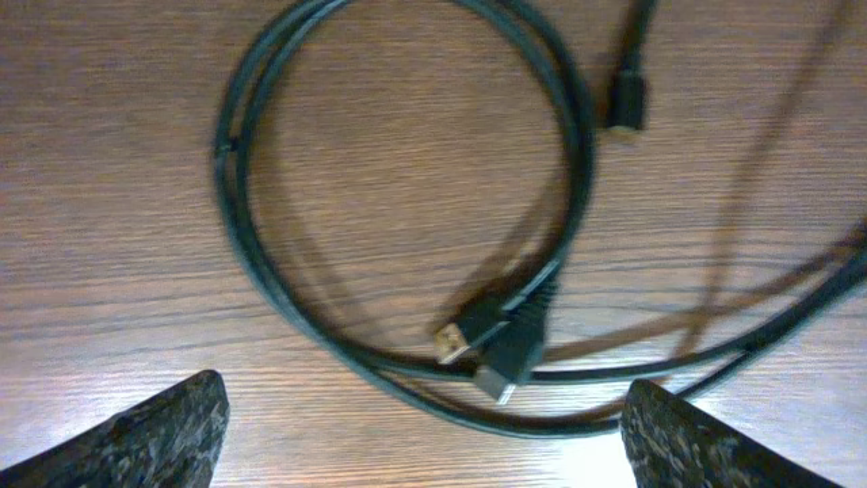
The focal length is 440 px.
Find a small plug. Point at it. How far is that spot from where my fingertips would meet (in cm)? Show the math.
Where the fingertips would meet: at (430, 400), depth ~ 9.5 cm
Small plug: at (480, 320), depth ~ 17.1 cm
Ahead = object depth - fingertip depth = 17.1 - 9.5 = 7.6 cm
Right of the fingertips ~ 1.8 cm
Down from the fingertips ~ -0.4 cm
Straight-line distance = sqrt(ahead**2 + right**2 + down**2) = sqrt(7.6**2 + 1.8**2 + (-0.4)**2) = 7.8 cm
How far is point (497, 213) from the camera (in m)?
0.176
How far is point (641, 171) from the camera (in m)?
0.178
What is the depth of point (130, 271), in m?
0.172
